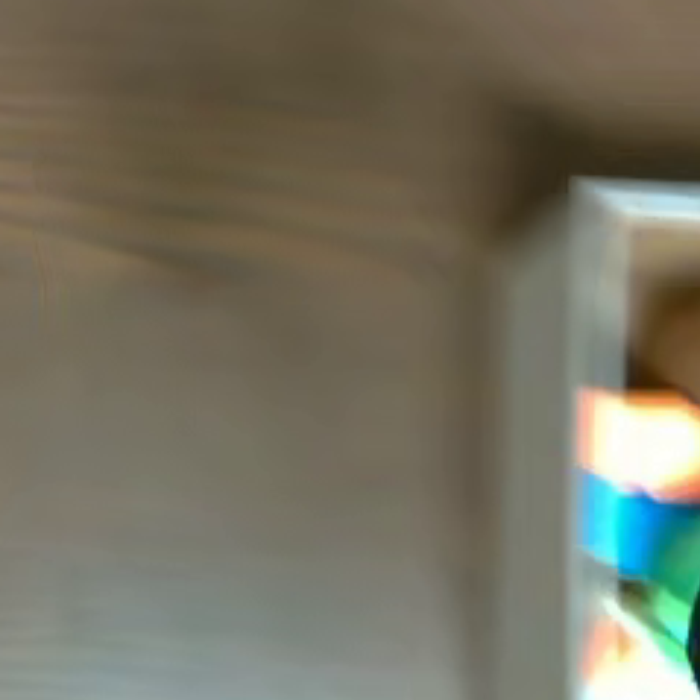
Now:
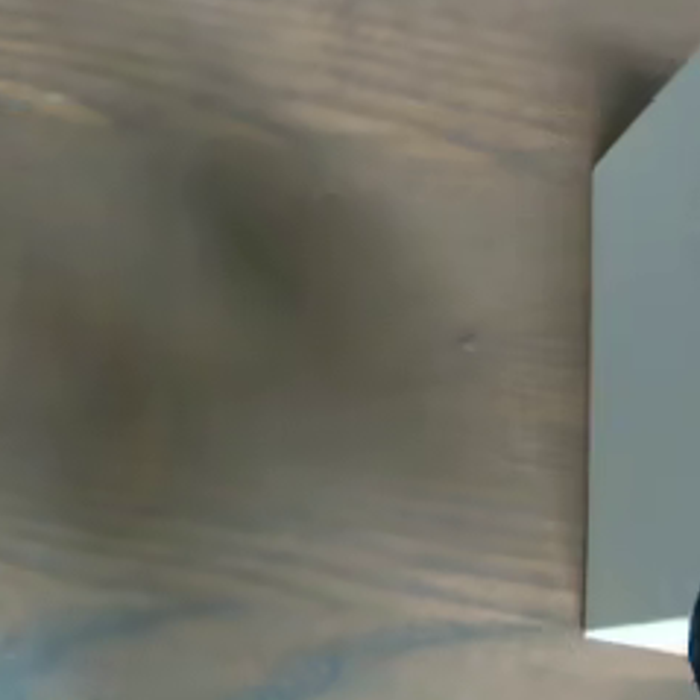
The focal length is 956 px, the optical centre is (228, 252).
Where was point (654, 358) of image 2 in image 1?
[547, 550]
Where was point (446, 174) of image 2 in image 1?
[344, 291]
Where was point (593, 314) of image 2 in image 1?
[503, 442]
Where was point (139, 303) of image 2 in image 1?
[21, 482]
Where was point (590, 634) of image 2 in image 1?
out of view
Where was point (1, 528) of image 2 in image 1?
out of view
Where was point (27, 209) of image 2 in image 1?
out of view
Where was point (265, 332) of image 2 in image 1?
[154, 501]
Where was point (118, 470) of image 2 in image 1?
[14, 668]
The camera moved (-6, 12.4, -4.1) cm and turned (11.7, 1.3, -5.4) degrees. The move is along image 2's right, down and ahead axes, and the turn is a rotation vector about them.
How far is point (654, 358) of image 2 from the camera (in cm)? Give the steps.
Match in image 1: (547, 550)
Lens distortion: small
Corrected for the turn = (547, 550) rotated by (-11.7, -1.3, 5.4) degrees = (510, 810)
Disparity in y = 810 - 358 = 452 px
Pixels from centre = 810 - 252 = 558 px
Depth = (focal length × move down - pixels from centre × move ahead) / disparity = (956 × 12.4 - 558 × (-4.1)) / 452 = (11854.4 - (-2287.8)) / 452 = 14142.2 / 452 = 31.3 cm
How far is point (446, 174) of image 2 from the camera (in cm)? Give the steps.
Match in image 1: (344, 291)
Lens distortion: small
Corrected for the turn = (344, 291) rotated by (-11.7, -1.3, 5.4) degrees = (312, 501)
Disparity in y = 501 - 174 = 327 px
Pixels from centre = 501 - 252 = 249 px
Depth = (focal length × move down - pixels from centre × move ahead) / disparity = (956 × 12.4 - 249 × (-4.1)) / 327 = (11854.4 - (-1020.9)) / 327 = 12875.3 / 327 = 39.4 cm
